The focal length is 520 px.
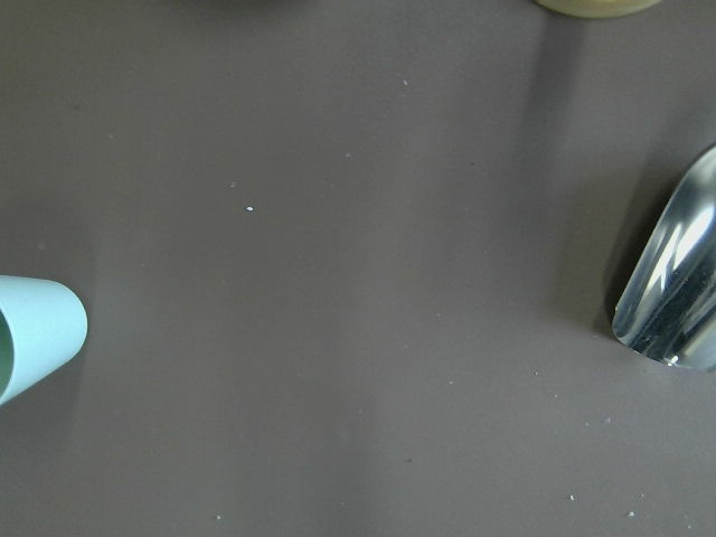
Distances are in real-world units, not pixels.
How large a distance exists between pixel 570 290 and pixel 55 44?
0.362m

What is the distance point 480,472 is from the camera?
0.333 metres

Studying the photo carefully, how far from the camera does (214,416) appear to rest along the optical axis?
0.337 m

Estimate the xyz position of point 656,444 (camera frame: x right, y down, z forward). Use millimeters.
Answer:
(189, 113, 328)

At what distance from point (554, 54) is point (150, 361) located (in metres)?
0.321

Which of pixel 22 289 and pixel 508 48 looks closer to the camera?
pixel 22 289

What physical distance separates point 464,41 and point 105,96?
22.9cm

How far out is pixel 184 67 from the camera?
32.7 centimetres

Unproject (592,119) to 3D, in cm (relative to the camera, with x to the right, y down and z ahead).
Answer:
(14.4, -9.1, 31.9)

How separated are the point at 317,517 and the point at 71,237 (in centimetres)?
24.3

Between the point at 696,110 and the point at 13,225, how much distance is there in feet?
1.438

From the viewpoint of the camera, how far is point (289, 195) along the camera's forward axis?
0.328 m

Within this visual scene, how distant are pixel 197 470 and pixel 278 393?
0.245 feet

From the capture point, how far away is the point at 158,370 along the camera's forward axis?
0.337 meters

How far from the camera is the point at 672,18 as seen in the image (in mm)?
315

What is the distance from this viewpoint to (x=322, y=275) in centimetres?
33.0

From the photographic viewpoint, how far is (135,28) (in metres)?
0.326

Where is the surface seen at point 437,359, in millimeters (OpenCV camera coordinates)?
(50, 59, 330)

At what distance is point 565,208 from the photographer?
323 millimetres

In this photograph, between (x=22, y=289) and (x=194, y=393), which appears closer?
(x=22, y=289)

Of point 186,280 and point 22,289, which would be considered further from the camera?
point 186,280
